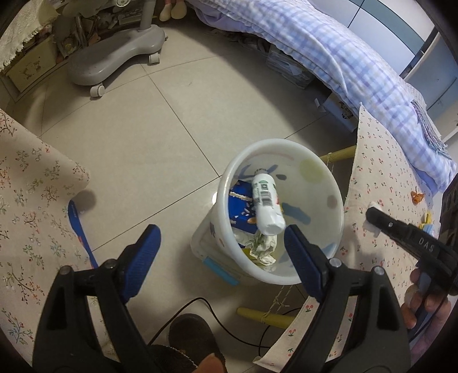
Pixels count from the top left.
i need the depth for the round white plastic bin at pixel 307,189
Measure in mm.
270 mm
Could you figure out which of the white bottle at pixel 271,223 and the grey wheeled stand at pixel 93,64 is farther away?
the grey wheeled stand
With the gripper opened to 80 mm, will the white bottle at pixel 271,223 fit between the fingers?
yes
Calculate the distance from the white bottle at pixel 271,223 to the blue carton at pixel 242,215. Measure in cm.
4.3 cm
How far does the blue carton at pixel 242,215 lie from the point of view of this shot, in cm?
24.6 cm
